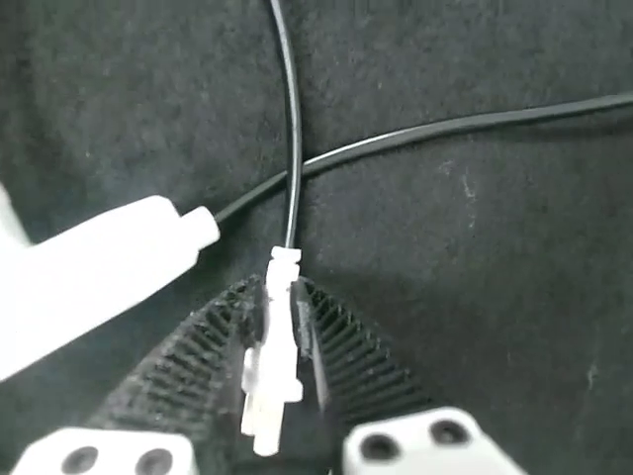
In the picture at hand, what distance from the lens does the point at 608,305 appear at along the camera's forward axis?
13.0 cm

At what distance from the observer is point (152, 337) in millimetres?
127

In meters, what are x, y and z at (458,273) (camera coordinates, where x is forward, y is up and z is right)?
(0.128, -0.012, 0.042)

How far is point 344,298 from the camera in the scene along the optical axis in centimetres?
12.7

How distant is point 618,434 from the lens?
0.135 meters

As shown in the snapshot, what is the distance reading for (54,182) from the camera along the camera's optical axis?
121mm

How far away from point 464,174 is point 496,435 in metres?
0.078

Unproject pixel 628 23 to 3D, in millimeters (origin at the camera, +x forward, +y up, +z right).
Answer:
(121, 56, 86)

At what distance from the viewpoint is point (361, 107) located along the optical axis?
0.397ft

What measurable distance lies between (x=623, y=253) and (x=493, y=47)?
0.227ft

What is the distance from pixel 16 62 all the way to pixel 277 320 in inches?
3.78

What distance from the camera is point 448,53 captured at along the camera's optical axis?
12.0 cm

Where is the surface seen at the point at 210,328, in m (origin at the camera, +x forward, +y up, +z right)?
(0.107, -0.023, -0.024)

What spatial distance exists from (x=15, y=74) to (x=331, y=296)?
10.1cm

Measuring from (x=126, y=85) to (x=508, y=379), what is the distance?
0.135m

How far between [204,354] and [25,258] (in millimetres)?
44

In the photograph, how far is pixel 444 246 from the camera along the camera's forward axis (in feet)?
0.415

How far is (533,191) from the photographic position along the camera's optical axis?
0.126m
